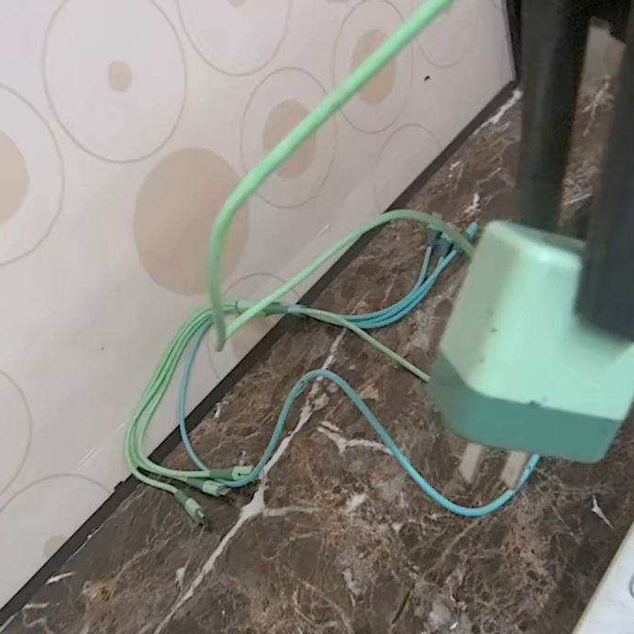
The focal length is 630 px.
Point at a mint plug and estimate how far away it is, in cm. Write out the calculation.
Position in the image: (525, 363)
Edge pixels: (512, 449), (582, 244)
Apparent span = sqrt((582 - 512)^2 + (449 - 244)^2) = 217 px
True span: about 4.5 cm
Depth = focal length * true span / apparent span = 630 * 4.5 / 217 = 13.1 cm
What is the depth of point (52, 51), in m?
0.385
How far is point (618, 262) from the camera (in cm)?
12.1
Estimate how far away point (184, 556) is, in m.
0.386
